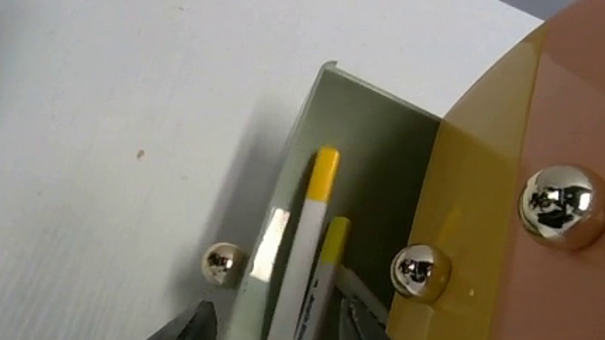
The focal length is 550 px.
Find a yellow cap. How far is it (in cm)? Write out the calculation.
Pixel: (329, 157)
Edges: (317, 199), (330, 147)
Size in the image = √((330 - 317)² + (199 - 147)²) = 54 px
Physical size ≈ 2.7 cm
Distance = focal length · physical size / size in the image = 550 · 2.7 / 54 = 27.5 cm
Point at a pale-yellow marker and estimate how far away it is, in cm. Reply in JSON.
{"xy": [313, 315], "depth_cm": 29.0}
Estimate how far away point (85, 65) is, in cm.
34.6
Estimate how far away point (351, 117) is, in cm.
28.9
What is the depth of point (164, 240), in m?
0.328
